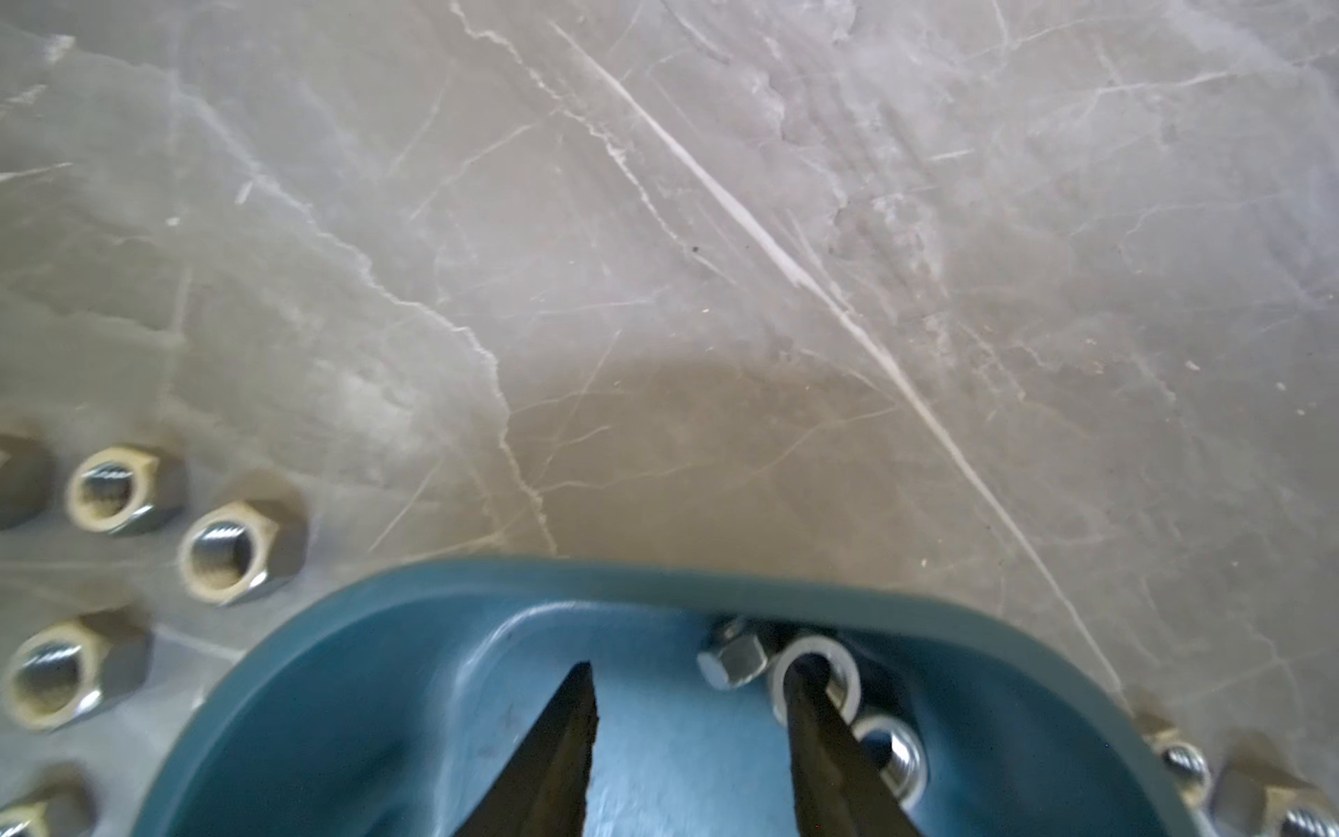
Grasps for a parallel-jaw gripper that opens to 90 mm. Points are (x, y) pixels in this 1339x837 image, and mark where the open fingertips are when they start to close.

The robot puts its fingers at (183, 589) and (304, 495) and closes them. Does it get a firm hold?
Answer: Yes

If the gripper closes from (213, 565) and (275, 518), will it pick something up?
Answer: No

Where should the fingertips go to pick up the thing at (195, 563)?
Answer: [[153, 659], [328, 446]]

